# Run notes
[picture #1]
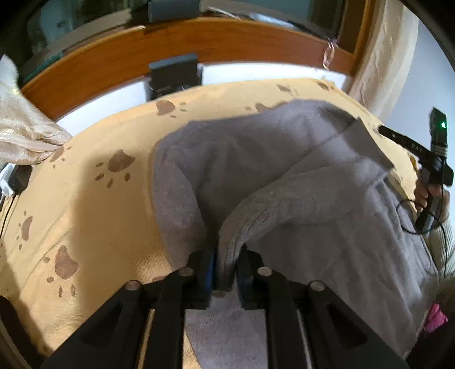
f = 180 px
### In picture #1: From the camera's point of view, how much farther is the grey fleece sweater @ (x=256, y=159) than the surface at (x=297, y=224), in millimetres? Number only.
43

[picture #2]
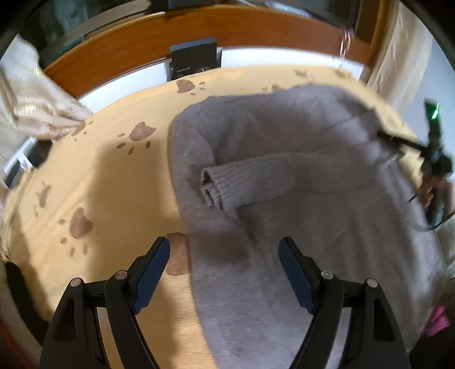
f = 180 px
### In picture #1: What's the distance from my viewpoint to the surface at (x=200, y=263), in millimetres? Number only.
84

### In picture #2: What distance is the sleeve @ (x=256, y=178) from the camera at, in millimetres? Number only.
158

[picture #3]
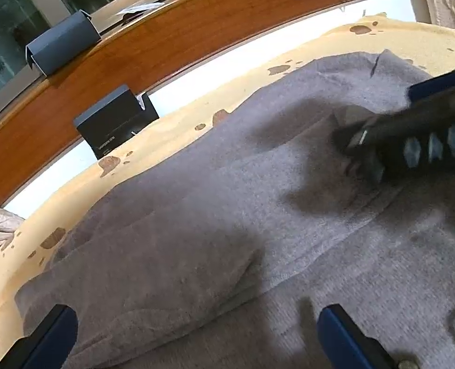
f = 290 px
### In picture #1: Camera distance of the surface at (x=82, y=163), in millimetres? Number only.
203

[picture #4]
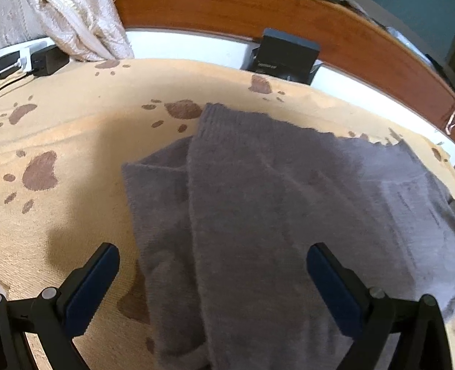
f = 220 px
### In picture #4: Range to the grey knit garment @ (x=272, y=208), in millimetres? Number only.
145

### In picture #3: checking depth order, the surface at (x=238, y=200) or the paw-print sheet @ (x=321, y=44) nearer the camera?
surface at (x=238, y=200)

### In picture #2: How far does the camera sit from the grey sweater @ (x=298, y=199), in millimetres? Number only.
168

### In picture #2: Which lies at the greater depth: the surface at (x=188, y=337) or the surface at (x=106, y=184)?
surface at (x=106, y=184)

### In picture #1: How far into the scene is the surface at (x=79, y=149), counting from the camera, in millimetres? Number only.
217

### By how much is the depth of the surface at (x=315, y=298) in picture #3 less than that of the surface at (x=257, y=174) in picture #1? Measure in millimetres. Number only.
66

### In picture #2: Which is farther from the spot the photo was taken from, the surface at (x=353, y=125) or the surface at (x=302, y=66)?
surface at (x=302, y=66)

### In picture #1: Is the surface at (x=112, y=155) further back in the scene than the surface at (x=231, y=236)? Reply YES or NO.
YES

